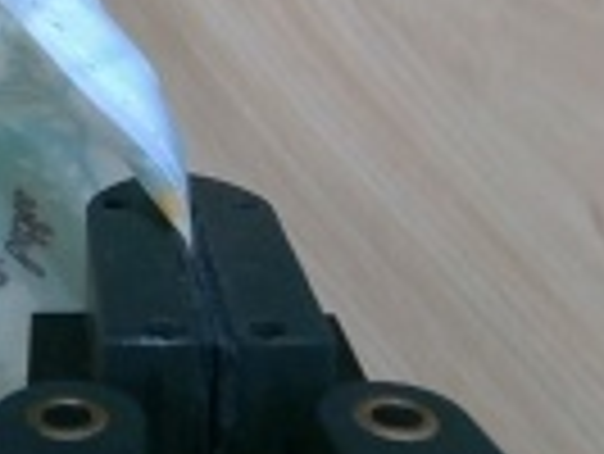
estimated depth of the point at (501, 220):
24 centimeters
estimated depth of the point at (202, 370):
8 centimeters
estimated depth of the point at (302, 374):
8 centimeters
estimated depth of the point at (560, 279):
24 centimeters
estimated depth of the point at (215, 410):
8 centimeters
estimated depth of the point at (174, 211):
10 centimeters
